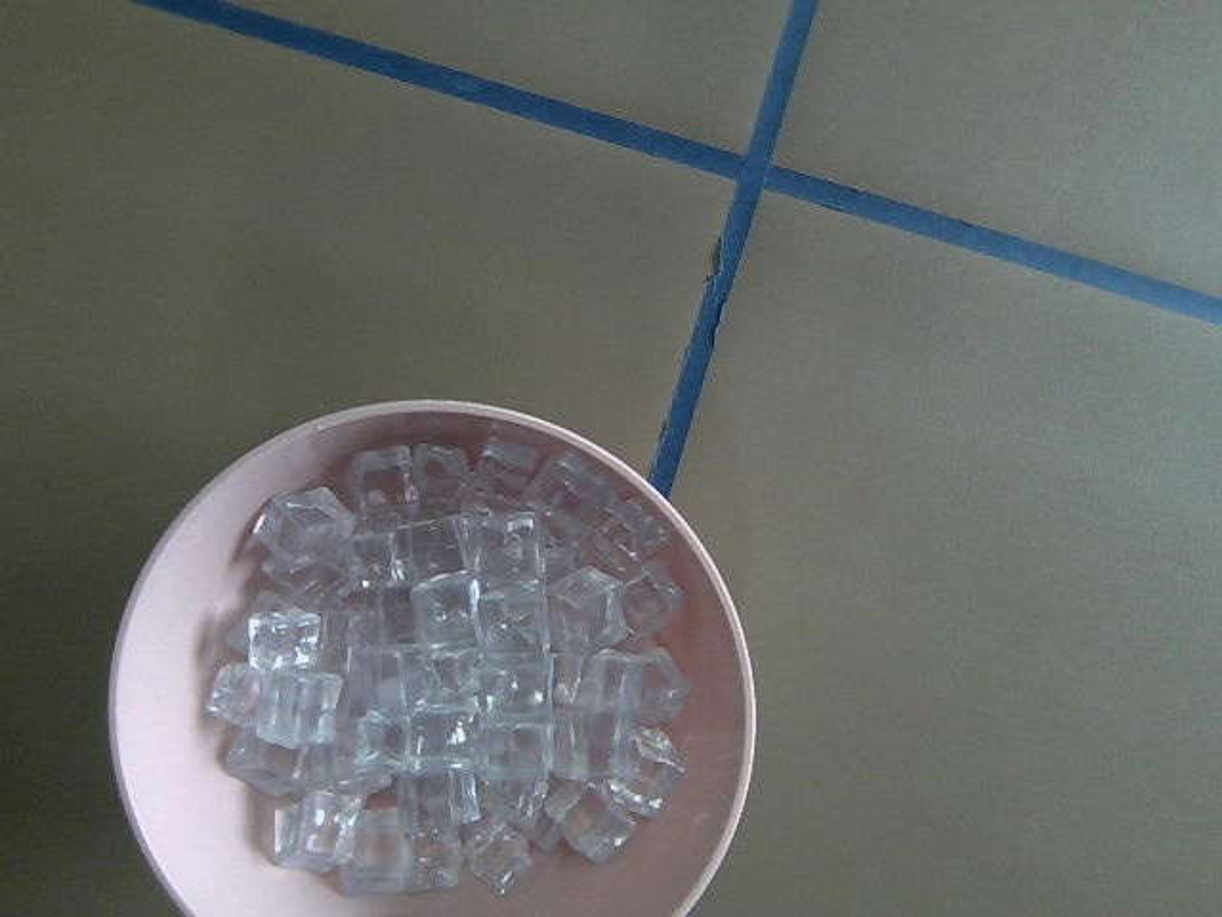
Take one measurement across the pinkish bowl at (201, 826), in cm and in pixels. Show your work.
Real span ~ 19.8 cm
Edges: (113, 659), (747, 659)
Span in pixels = 747 - 113 = 634 px
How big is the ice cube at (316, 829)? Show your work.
Real span ~ 2.8 cm
Edges: (310, 869), (322, 791)
Span in pixels = sqrt((322 - 310)**2 + (869 - 791)**2) = 79 px
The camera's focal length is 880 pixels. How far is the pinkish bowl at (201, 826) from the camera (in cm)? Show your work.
Depth = focal length * real span / span in pixels = 880 * 19.8 / 634 = 27.5 cm
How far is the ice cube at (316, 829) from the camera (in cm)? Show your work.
Depth = focal length * real span / span in pixels = 880 * 2.8 / 79 = 31.2 cm
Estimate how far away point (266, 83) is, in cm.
35.7
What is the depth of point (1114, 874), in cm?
38.3
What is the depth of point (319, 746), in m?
0.319
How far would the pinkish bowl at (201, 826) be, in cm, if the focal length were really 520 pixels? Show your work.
Depth = focal length * real span / span in pixels = 520 * 19.8 / 634 = 16.2 cm
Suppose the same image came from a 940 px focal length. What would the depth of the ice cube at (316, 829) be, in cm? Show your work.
Depth = focal length * real span / span in pixels = 940 * 2.8 / 79 = 33.3 cm
